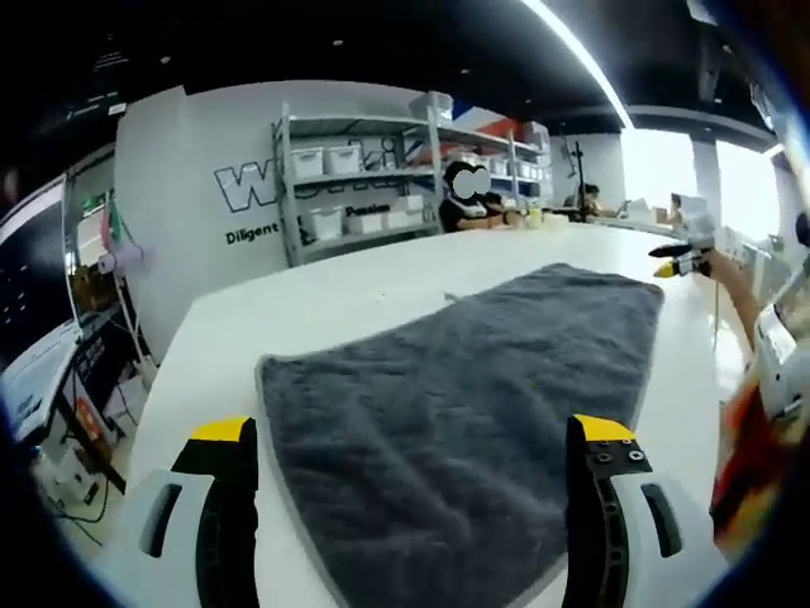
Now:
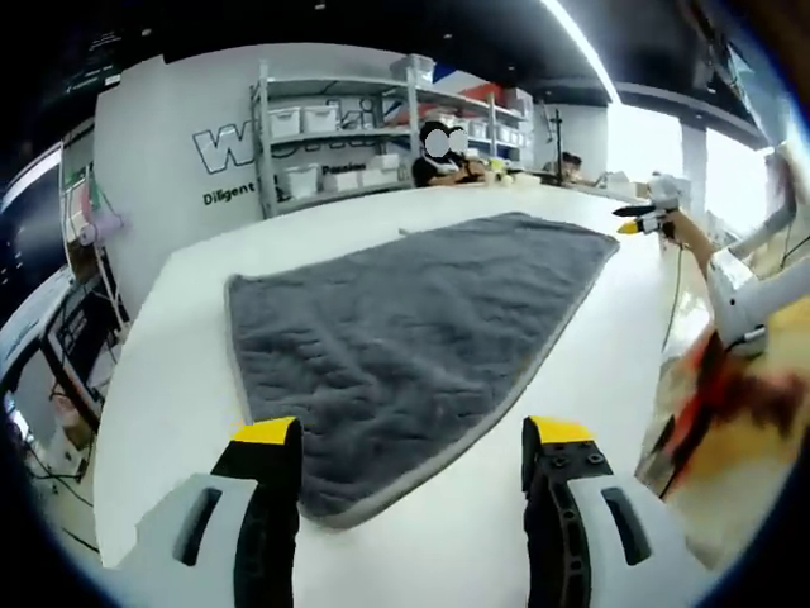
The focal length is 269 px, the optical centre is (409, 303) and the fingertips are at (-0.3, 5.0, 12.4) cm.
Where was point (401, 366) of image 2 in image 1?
[488, 498]
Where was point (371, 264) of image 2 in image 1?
[425, 344]
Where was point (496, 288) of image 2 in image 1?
[568, 376]
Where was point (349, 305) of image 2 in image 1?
[413, 408]
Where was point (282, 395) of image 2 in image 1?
[354, 536]
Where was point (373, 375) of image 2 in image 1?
[459, 512]
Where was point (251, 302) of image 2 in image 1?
[291, 393]
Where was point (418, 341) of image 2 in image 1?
[500, 460]
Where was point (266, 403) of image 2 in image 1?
[336, 543]
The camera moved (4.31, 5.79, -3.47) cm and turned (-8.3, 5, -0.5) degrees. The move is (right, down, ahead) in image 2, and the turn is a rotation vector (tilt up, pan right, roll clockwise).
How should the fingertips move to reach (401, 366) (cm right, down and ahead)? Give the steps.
Same point in image 1: (488, 498)
Lens distortion: too large to triangulate
Depth by eye ≈ 18.8 cm
Right of the camera = (x − centre x) × depth ÷ focal length = (401 − 409) × 18.8 ÷ 269 = -0.6 cm
Down from the camera = (y − centre y) × depth ÷ focal length = (366 − 303) × 18.8 ÷ 269 = 4.4 cm
From the fingertips = (right, down, depth) − fingertips = (-0.6, 4.4, 18.8) − (-0.3, 5.0, 12.4) = (-0.3, -0.6, 6.4) cm
Between the fingers? no
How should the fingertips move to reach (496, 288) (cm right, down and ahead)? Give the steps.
Same point in image 1: (568, 376)
Lens distortion: too large to triangulate
Depth by eye ≈ 28.8 cm
Right of the camera ≈ 9.6 cm
Down from the camera ≈ -1.7 cm
From the fingertips = (right, down, depth) − fingertips = (9.6, -1.7, 28.8) − (-0.3, 5.0, 12.4) = (9.9, -6.7, 16.4) cm
Between the fingers? no
